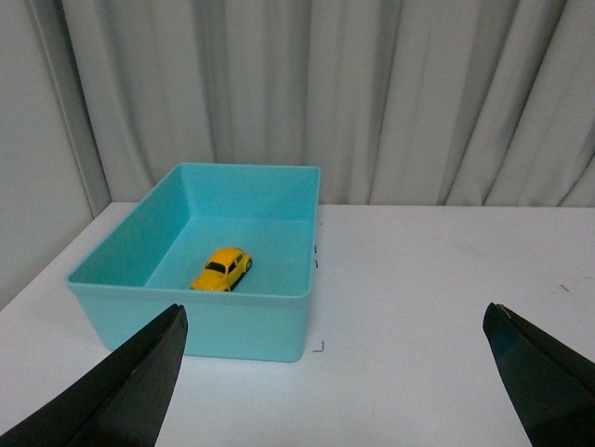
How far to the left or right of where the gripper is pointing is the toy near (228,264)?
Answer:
Left by 3.7 in
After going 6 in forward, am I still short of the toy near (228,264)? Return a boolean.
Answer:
True
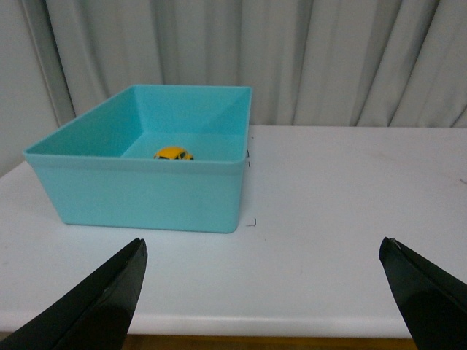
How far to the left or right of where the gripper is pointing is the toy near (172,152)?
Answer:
Left by 4.4 in
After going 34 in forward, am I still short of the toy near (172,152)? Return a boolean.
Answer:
False
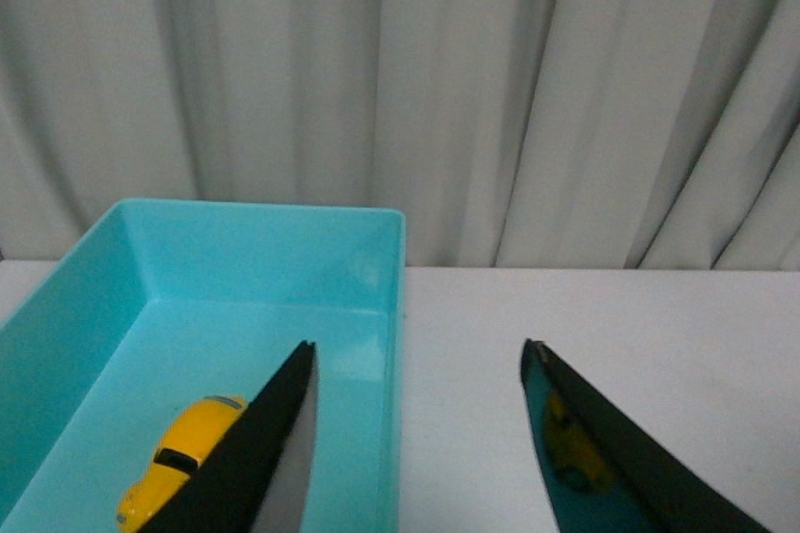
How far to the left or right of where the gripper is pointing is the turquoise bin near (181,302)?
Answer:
Left by 6.7 in
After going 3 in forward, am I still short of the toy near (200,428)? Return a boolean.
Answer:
True
